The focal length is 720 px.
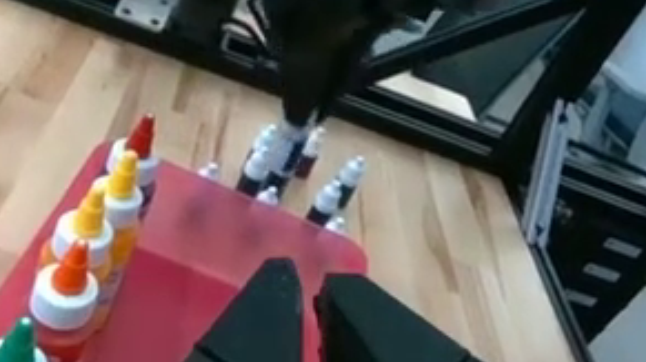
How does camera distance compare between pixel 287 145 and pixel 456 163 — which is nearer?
pixel 287 145

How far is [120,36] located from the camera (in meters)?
0.692

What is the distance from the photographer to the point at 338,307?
8.9 cm

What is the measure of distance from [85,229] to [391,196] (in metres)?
0.391

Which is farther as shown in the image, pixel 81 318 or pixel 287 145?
pixel 287 145

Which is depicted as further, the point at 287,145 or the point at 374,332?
the point at 287,145

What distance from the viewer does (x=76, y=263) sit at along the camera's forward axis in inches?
11.72

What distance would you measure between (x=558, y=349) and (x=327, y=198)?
22.2 cm

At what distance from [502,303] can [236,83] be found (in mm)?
325

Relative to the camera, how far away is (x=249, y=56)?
0.740m

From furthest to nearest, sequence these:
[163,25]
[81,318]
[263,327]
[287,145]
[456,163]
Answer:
[456,163]
[163,25]
[287,145]
[81,318]
[263,327]

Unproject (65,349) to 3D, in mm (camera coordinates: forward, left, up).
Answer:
(305, 113, -74)

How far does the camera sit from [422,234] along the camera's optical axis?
0.646 metres

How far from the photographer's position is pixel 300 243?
47.5 centimetres

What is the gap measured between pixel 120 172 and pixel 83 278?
2.81 inches

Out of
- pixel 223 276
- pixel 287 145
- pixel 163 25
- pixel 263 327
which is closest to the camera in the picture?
pixel 263 327

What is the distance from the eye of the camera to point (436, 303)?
0.578 metres

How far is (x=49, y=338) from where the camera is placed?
0.297m

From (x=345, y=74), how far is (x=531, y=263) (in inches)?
14.71

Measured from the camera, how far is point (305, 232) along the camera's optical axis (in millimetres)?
471

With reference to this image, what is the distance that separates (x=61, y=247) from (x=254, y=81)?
430 millimetres

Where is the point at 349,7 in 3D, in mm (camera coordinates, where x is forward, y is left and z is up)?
(352, -12, 84)

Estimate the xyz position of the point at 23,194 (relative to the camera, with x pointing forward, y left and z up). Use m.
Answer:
(0.468, 0.203, -0.009)
